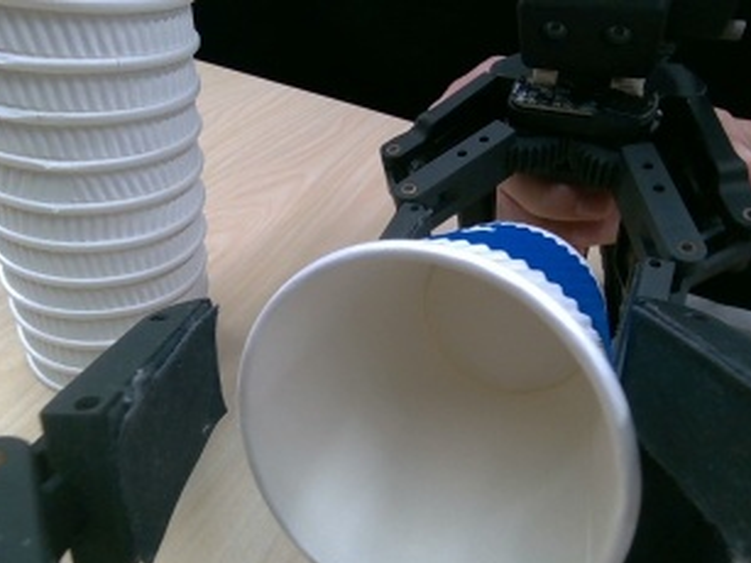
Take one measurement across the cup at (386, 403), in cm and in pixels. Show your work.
Physical span ≈ 7.2 cm
Opposite edges: (240, 403), (625, 403)
Span in pixels = 625 − 240 = 385 px
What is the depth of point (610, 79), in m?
0.177
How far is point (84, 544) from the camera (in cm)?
6.8
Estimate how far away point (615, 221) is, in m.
0.194
